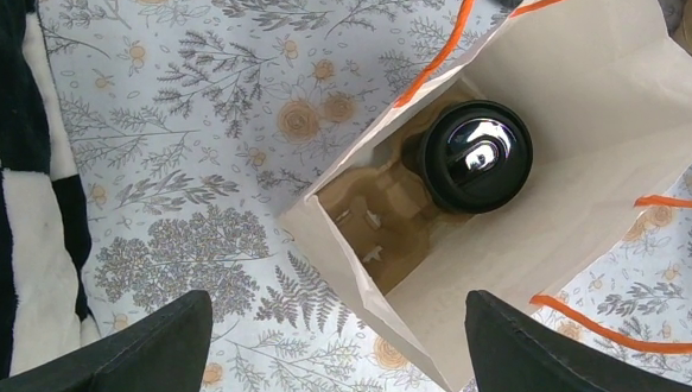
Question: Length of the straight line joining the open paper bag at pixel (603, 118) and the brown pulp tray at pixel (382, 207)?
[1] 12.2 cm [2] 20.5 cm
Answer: [2] 20.5 cm

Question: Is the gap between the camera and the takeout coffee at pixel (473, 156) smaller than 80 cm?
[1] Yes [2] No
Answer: [1] Yes

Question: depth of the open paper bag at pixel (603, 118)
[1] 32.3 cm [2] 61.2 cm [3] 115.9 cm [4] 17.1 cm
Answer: [1] 32.3 cm

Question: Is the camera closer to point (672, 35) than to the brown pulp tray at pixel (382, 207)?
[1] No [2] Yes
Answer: [1] No

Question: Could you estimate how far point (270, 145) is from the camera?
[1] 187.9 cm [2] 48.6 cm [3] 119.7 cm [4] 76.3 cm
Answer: [2] 48.6 cm

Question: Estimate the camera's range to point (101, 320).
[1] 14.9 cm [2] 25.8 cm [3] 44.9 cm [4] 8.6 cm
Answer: [3] 44.9 cm

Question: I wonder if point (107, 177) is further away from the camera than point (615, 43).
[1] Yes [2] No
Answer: [1] Yes

